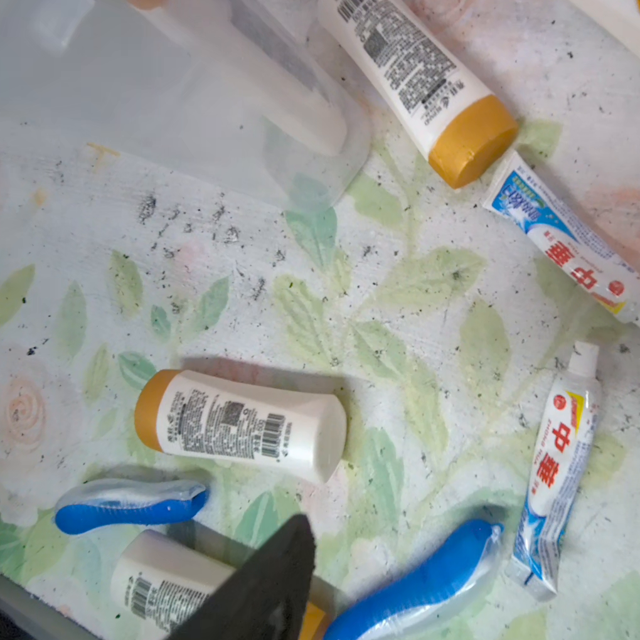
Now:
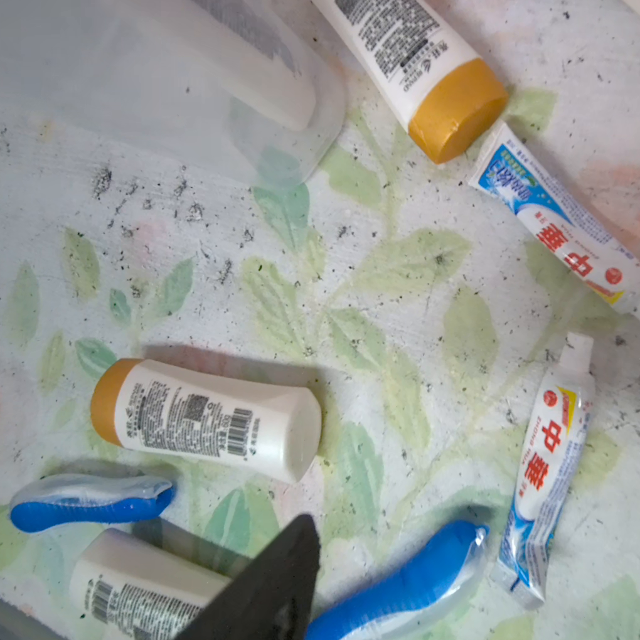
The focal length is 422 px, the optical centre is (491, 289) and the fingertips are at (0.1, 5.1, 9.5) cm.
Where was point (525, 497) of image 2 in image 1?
[537, 495]
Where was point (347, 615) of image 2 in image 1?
[370, 611]
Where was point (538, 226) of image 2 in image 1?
[547, 244]
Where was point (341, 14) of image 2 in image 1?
[368, 58]
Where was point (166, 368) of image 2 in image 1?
[204, 378]
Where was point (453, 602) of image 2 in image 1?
[470, 597]
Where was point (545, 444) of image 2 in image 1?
[555, 445]
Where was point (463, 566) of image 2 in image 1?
[479, 562]
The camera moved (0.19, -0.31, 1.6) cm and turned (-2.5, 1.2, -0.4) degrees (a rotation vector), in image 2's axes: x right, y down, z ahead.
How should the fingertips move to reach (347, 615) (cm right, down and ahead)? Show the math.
Same point in image 1: (370, 611)
Lens distortion: small
With the camera's turn undone = (370, 611) rotated by (2.5, -1.2, 0.4) degrees = (362, 584)
Shift in y = 584 − 615 = -31 px
Pixels from centre = 584 − 289 = 295 px
Depth = (focal length × move down − pixels from centre × move ahead) / shift = (422 × (-0.31) − 295 × 1.6) / (-31) = (-130.82 − 472) / (-31) = -602.82 / (-31) = 19.4 cm
Right of the camera ≈ -6.6 cm
Down from the camera ≈ 14.0 cm
Offset = (right, down, depth) − fingertips = (-6.6, 14.0, 19.4) − (0.1, 5.1, 9.5) = (-6.7, 8.9, 9.9) cm
Is that point where the fingertips would close? no
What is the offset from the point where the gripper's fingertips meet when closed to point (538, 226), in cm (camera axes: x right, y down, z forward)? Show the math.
Same point in image 1: (547, 244)
Lens distortion: small
With the camera's turn undone = (547, 244) rotated by (2.5, -1.2, 0.4) degrees = (539, 226)
Shift in x = 539 − 538 = 1 px, too small to triangulate
Depth ≈ 16.5 cm
Right of the camera ≈ 1.9 cm
Down from the camera ≈ -2.3 cm
Offset = (right, down, depth) − fingertips = (1.9, -2.3, 16.5) − (0.1, 5.1, 9.5) = (1.8, -7.4, 7.0) cm
Is that point where the fingertips would close? no
